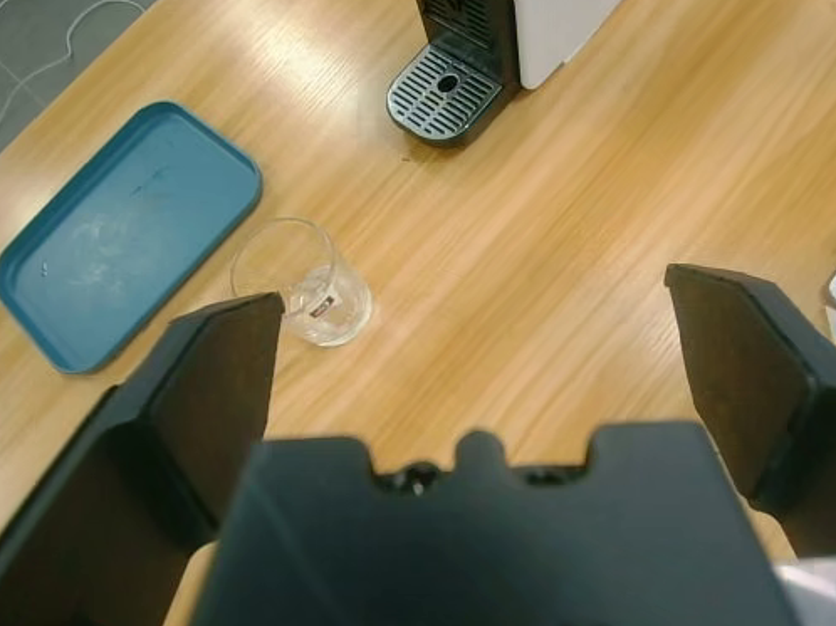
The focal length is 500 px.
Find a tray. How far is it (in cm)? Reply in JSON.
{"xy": [121, 230], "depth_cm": 45.0}
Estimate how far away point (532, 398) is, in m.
0.36
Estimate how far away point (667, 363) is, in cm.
35.5
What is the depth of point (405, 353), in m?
0.38
